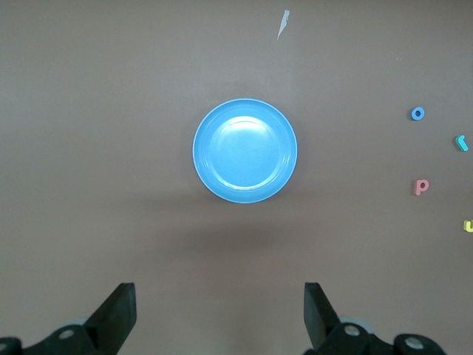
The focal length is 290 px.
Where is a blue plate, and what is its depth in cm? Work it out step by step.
Pixel: (244, 150)
Opposite edges: (192, 151), (297, 151)
Span in the image = 297 − 192 = 105 px
Real span ≈ 19.9 cm
Distance from the camera = focal length × real span ÷ span in the image = 290 × 19.9 ÷ 105 = 55.0 cm
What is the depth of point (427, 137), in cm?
57.0
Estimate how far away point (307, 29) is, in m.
0.533
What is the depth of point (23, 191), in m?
0.573
